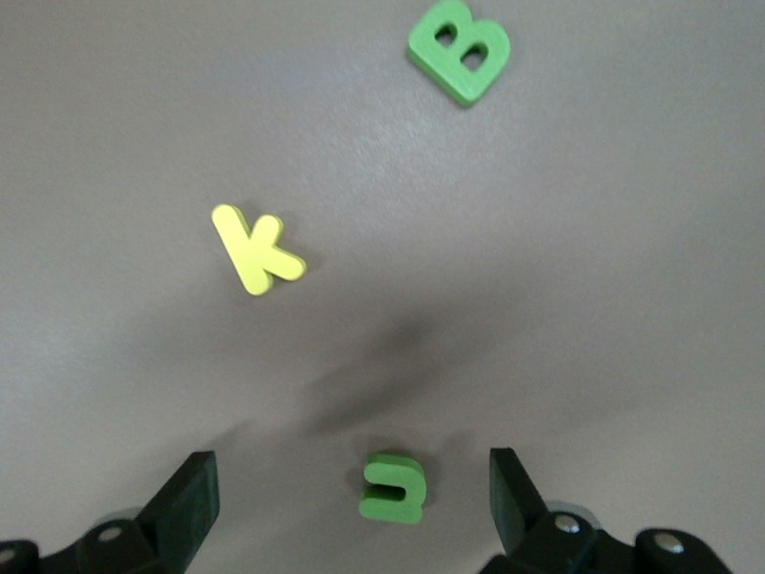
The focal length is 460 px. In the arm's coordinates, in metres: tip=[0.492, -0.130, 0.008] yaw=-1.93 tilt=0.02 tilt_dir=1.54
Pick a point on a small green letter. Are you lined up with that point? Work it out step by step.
Small green letter: pixel (395, 499)
Where the gripper would land: (357, 439)
Offset right in the picture ≈ 0.014 m
Offset up in the picture ≈ -0.021 m
Picture right, in the arm's axes = (cos(yaw), sin(yaw)) = (cos(-1.93), sin(-1.93)) = (-0.352, -0.936)
Picture up, in the arm's axes = (-sin(yaw), cos(yaw)) = (0.936, -0.352)
Move = offset right · picture right + offset up · picture up = 0.014 · (-0.352, -0.936) + (-0.021) · (0.936, -0.352) = (-0.025, -0.006) m
Goal = tip + move = (0.492, -0.130) + (-0.025, -0.006) = (0.467, -0.136) m
Length of the move = √((-0.025)² + (-0.006)²) = 0.026 m
Lined up (within 0.02 m)? 0.026 ≥ 0.02, so no
